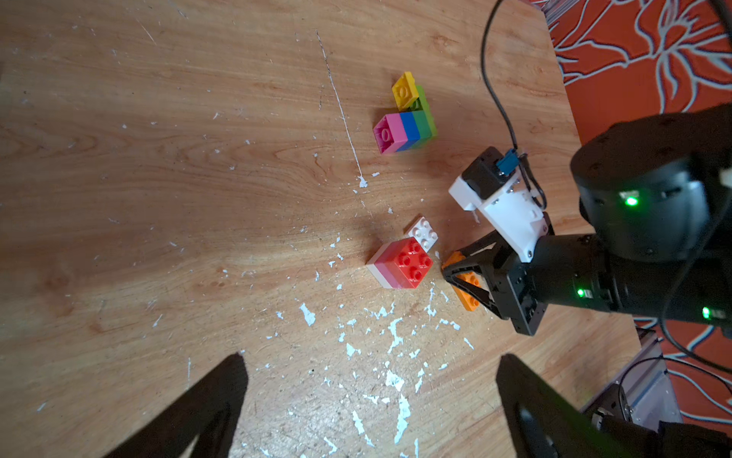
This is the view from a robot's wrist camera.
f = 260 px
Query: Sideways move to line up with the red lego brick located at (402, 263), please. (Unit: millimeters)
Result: right 28 millimeters
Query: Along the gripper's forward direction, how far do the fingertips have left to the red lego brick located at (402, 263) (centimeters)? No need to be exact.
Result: 12 centimeters
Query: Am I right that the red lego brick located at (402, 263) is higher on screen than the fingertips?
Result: yes
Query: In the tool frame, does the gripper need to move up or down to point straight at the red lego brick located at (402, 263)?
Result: down
